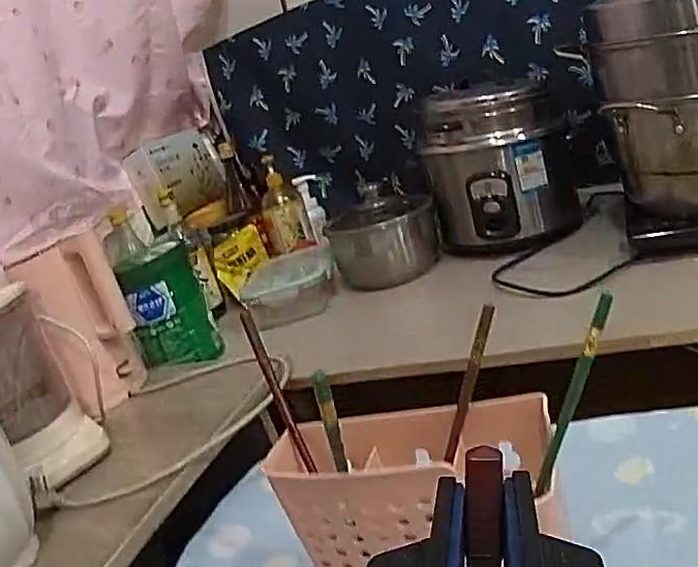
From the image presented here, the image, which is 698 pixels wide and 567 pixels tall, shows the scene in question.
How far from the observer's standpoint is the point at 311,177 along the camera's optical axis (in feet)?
4.360

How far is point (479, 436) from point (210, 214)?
3.180 ft

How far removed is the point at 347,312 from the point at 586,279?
35.8 cm

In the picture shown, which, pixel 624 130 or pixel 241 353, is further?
pixel 241 353

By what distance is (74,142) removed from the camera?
105.6cm

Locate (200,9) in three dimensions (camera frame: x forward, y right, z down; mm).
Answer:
(1299, -349, -596)

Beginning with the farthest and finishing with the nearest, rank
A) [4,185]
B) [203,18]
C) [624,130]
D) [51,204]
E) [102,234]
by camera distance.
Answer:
[203,18], [102,234], [51,204], [4,185], [624,130]

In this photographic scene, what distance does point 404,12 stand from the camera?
116.6 cm

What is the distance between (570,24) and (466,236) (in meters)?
0.456

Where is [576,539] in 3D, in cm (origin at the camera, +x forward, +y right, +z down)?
(43.7, 16.8, 19.5)

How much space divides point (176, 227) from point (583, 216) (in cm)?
72.2

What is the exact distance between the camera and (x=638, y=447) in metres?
0.509

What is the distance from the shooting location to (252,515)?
617 millimetres

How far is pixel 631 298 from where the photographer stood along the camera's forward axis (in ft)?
2.363

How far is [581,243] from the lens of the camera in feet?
3.104

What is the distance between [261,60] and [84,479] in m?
0.956

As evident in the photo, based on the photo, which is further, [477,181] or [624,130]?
[477,181]

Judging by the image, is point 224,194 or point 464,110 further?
point 224,194

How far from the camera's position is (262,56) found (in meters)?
1.320

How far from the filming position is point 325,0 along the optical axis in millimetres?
1215

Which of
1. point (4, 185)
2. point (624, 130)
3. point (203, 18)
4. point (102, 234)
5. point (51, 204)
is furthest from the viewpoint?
point (203, 18)

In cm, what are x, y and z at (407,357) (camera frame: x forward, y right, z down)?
(76.6, 7.0, 8.9)

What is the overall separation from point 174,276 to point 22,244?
0.270 m
